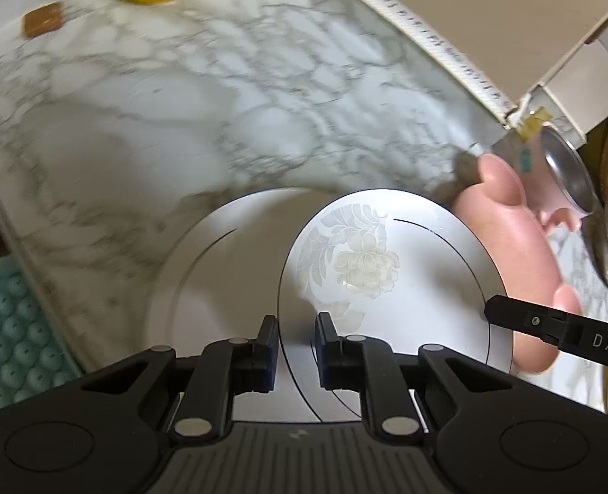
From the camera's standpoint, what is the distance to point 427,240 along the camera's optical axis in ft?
0.692

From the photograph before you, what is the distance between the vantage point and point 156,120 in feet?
0.877

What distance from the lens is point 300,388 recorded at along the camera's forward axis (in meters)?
0.155

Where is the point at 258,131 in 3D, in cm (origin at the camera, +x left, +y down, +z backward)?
(3.9, -10.0, -29.6)

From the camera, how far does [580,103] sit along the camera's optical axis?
433 millimetres

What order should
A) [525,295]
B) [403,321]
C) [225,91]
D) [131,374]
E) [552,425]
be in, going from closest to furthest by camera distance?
1. [552,425]
2. [131,374]
3. [403,321]
4. [225,91]
5. [525,295]

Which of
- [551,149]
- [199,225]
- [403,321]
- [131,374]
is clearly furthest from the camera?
[551,149]

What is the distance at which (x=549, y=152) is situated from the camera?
388 mm

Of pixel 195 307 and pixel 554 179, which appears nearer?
pixel 195 307

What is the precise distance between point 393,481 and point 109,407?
0.057 meters

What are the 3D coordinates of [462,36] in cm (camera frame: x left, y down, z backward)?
(-18.2, -23.9, -32.4)

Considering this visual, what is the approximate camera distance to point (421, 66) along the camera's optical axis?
373mm

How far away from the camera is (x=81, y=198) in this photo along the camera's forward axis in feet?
0.741

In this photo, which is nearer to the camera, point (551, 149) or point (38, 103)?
point (38, 103)

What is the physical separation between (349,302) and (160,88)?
0.816 ft

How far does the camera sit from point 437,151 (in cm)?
36.5

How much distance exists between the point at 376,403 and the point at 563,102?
2.130ft

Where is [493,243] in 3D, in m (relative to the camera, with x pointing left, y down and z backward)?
(-0.200, -0.003, -0.337)

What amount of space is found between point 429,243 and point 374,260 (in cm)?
4.2

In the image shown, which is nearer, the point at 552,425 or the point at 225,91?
the point at 552,425

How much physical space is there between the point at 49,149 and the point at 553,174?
1.626 ft

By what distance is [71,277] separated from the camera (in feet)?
0.677

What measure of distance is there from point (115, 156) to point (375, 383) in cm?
25.6
